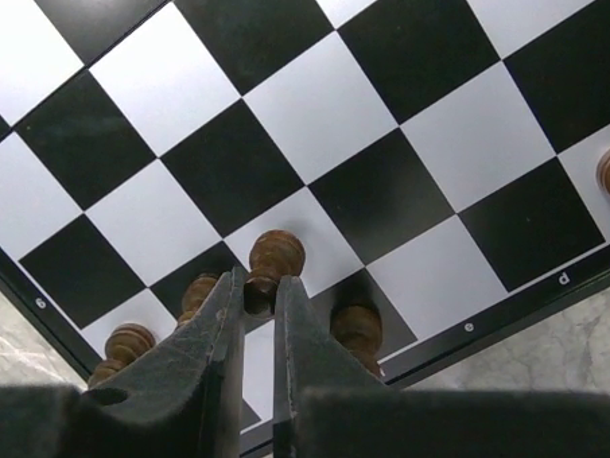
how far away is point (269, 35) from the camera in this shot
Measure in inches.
6.1 in
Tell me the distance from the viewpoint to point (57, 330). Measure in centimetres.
20.0 cm
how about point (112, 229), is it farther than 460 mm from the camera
no
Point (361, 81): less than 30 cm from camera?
yes
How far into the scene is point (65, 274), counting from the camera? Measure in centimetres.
19.0 cm
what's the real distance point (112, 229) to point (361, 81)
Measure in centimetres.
8.9 cm
